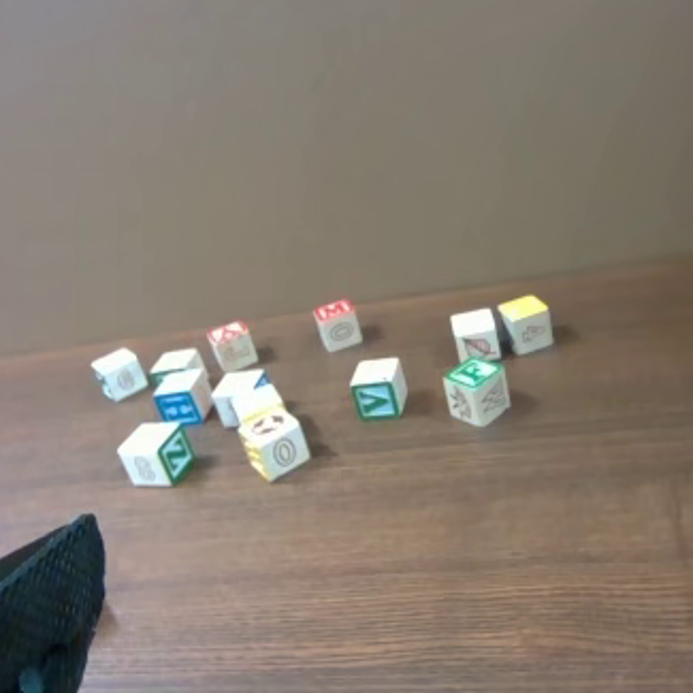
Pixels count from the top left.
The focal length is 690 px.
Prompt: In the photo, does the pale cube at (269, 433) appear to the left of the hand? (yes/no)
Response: yes

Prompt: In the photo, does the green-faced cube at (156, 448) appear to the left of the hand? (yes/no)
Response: yes

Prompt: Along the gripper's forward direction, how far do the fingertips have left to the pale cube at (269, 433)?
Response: 28.3 cm

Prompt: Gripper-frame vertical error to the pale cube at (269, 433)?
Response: 17.7 cm down

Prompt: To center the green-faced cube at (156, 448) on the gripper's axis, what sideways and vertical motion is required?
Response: 17.9 cm left and 19.0 cm down

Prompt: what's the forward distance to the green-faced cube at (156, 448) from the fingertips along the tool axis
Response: 28.6 cm

